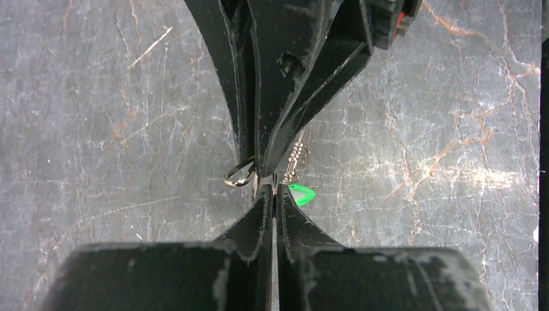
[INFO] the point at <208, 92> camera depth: 29.5 cm.
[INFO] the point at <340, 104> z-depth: 26.8 cm.
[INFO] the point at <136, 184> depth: 29.0 cm.
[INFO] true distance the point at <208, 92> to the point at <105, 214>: 16.6 cm.
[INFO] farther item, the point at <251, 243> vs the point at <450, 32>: The point at <450, 32>.
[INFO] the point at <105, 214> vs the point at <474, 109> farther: The point at <105, 214>.
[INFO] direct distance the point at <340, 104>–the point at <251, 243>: 21.4 cm.
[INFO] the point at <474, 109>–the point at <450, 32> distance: 7.9 cm.
